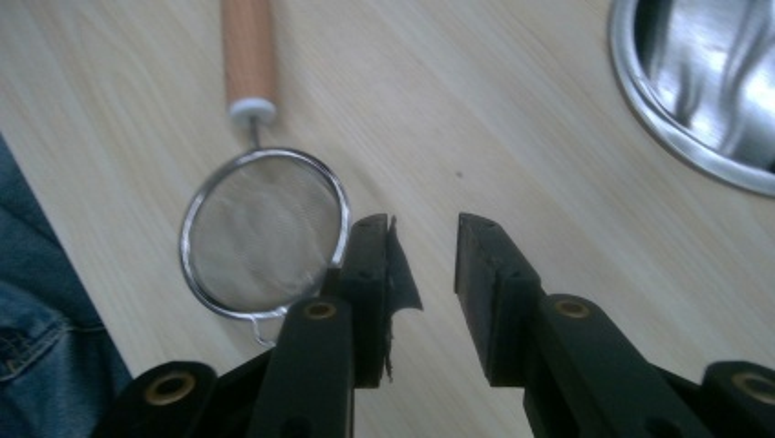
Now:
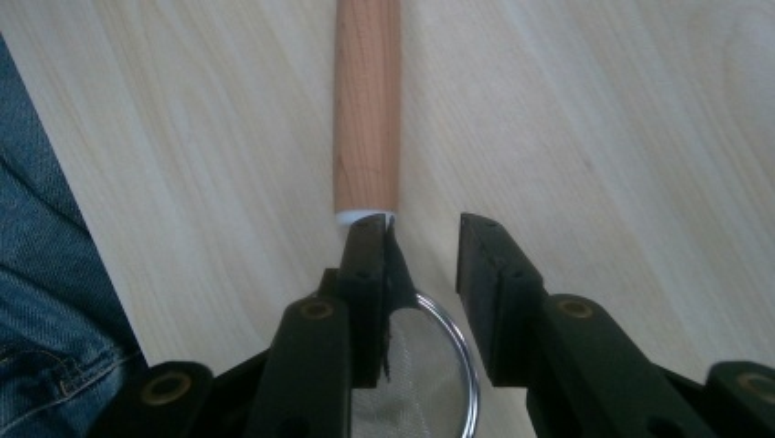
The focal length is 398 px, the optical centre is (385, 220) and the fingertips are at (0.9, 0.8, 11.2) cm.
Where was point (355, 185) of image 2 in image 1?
[238, 84]
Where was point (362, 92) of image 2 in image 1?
[239, 29]
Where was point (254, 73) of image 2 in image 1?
[167, 51]
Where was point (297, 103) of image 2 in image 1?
[202, 65]
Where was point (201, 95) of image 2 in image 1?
[127, 73]
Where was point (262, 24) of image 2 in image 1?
[171, 17]
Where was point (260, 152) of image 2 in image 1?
[175, 103]
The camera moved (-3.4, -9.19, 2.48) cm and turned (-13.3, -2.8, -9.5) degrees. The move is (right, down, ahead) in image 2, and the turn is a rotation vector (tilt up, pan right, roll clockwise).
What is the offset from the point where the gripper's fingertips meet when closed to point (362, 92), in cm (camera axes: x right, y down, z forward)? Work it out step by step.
In image 1: (239, 29)
Lens distortion: small
With the camera's turn undone = (239, 29) rotated by (13.3, 2.8, 9.5) degrees = (285, -122)
Disparity in y = -122 - 92 = -214 px
Pixels from centre = -122 - 220 = -342 px
Depth = (focal length * move down - pixels from centre * move ahead) / disparity = (398 * (-9.19) - (-342) * 2.48) / (-214) = (-3657.62 - (-848.16)) / (-214) = -2809.46 / (-214) = 13.1 cm
Right of the camera = (x - centre x) * depth / focal length = (362 - 385) * 13.1 / 398 = -0.8 cm
Down from the camera = (y - centre y) * depth / focal length = (92 - 220) * 13.1 / 398 = -4.2 cm
From the fingertips = (right, down, depth) - fingertips = (-0.8, -4.2, 13.1) - (0.9, 0.8, 11.2) = (-1.7, -5.0, 1.9) cm
Between the fingers? no
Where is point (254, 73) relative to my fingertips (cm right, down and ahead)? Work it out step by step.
In image 1: (167, 51)
Lens distortion: small
With the camera's turn undone = (167, 51) rotated by (13.3, 2.8, 9.5) degrees = (204, -105)
Disparity in y = -105 - 73 = -178 px
Pixels from centre = -105 - 220 = -325 px
Depth = (focal length * move down - pixels from centre * move ahead) / disparity = (398 * (-9.19) - (-325) * 2.48) / (-178) = (-3657.62 - (-806)) / (-178) = -2851.62 / (-178) = 16.0 cm
Right of the camera = (x - centre x) * depth / focal length = (254 - 385) * 16.0 / 398 = -5.3 cm
Down from the camera = (y - centre y) * depth / focal length = (73 - 220) * 16.0 / 398 = -5.9 cm
From the fingertips = (right, down, depth) - fingertips = (-5.3, -5.9, 16.0) - (0.9, 0.8, 11.2) = (-6.2, -6.7, 4.8) cm
Between the fingers? no
